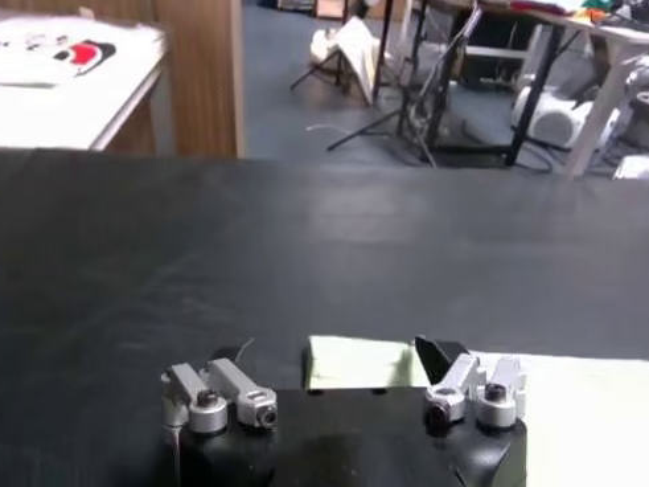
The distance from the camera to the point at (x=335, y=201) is 35.6 centimeters.
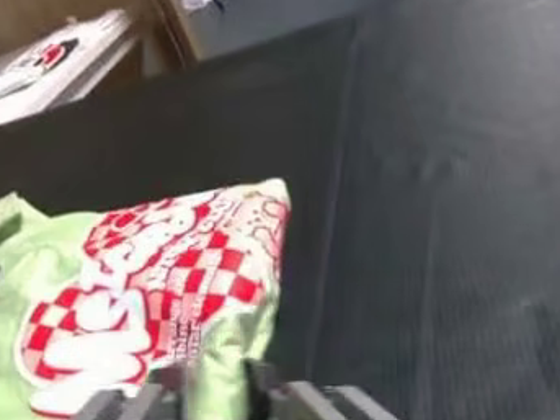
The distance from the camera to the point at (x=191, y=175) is 40.6 centimeters.
